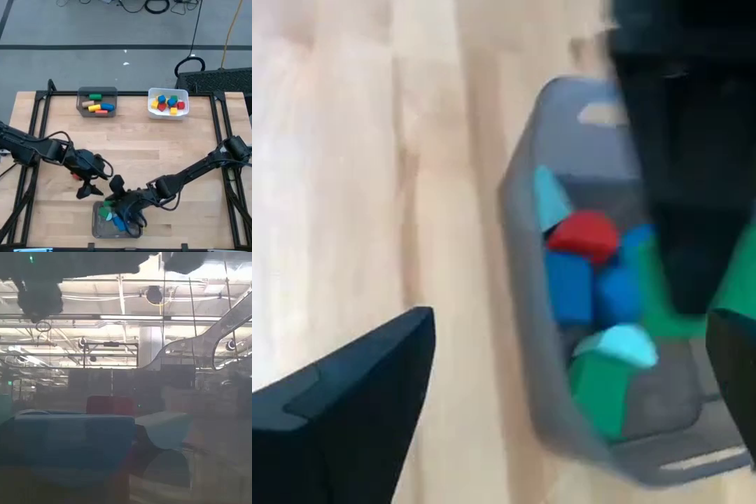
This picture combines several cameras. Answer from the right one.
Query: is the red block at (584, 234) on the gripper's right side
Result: Yes.
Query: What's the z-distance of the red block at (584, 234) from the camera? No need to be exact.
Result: 26 cm.
